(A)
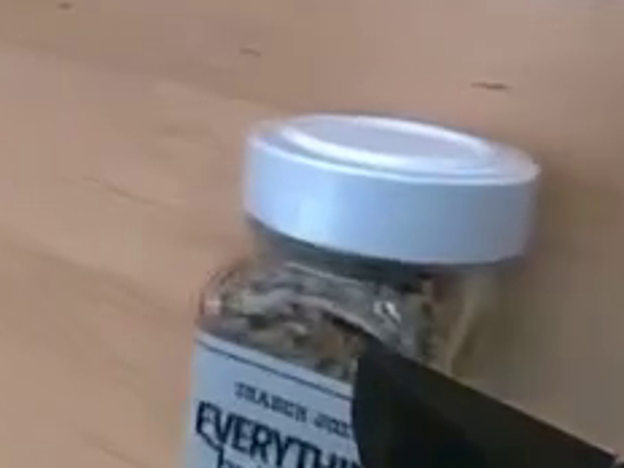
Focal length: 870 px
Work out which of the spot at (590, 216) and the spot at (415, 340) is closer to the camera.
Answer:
spot at (415, 340)
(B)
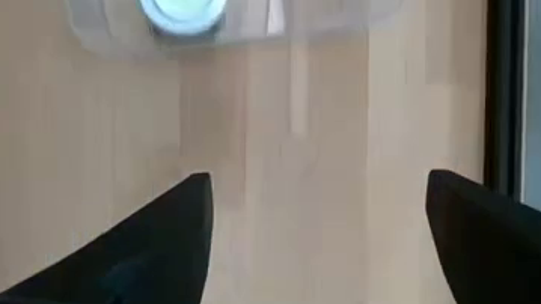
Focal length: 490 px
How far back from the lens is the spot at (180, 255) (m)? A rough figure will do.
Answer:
0.08
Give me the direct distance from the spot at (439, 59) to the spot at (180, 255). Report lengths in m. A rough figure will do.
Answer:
0.35
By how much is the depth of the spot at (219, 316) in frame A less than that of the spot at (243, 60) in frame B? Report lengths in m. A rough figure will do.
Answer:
0.21
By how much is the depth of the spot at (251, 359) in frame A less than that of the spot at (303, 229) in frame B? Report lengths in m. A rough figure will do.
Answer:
0.24
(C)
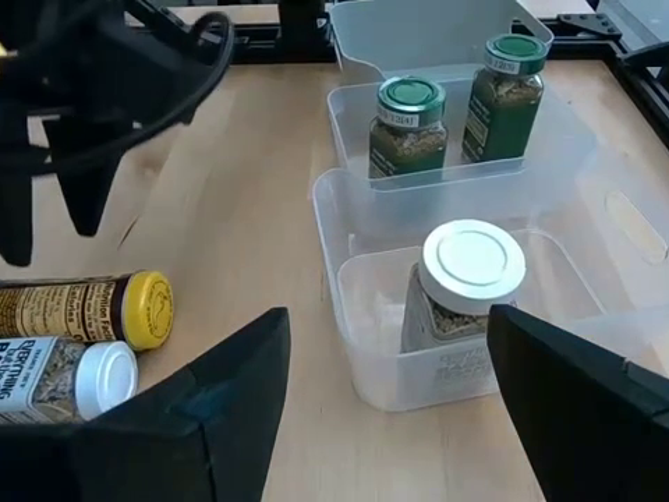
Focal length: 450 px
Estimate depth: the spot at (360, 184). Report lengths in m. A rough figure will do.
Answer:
0.31
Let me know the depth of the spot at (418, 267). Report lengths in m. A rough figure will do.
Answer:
0.21
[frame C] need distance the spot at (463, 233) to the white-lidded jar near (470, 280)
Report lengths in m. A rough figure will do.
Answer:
0.03
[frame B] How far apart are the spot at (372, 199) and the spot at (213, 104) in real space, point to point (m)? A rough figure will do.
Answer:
0.15
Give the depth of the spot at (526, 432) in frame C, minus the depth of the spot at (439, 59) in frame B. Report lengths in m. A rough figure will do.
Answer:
-0.30
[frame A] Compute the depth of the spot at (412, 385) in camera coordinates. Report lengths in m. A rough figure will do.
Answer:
0.10
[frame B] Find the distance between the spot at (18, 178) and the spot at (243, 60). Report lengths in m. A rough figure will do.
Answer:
0.18
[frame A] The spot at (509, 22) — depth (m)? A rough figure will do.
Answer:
0.16
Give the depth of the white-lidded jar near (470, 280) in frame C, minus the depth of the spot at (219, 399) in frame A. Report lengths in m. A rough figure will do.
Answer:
0.04
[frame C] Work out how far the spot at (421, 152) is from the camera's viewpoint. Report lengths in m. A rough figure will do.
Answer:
0.31
